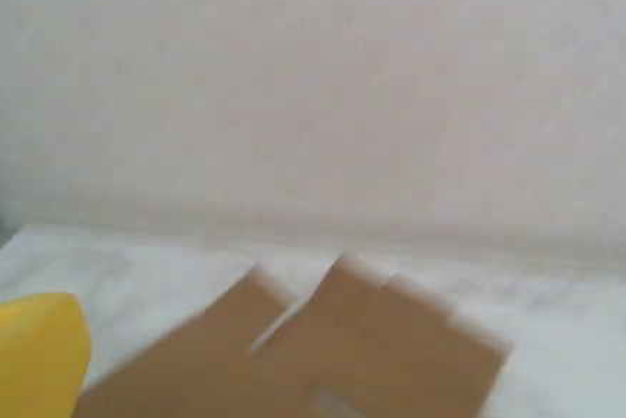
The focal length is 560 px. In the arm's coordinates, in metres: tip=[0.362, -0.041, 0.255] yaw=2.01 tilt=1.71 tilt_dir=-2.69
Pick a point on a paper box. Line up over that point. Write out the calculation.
Paper box: at (366, 362)
Going straight down, the gripper lands: below the picture
Offset right in the picture ≈ 0.021 m
Offset up in the picture ≈ 0.253 m
Picture right, in the arm's axes = (cos(yaw), sin(yaw)) = (cos(2.01), sin(2.01)) = (-0.425, 0.905)
Picture up, in the arm's axes = (-sin(yaw), cos(yaw)) = (-0.905, -0.425)
Move = offset right * picture right + offset up * picture up = 0.021 * (-0.425, 0.905) + 0.253 * (-0.905, -0.425) = (-0.238, -0.089) m
New position = tip + move = (0.362, -0.041) + (-0.238, -0.089) = (0.124, -0.130) m
Distance to move = sqrt((-0.238)^2 + (-0.089)^2) = 0.254 m
Lined up before moving (within 0.02 m)? 0.254 >= 0.02, so no
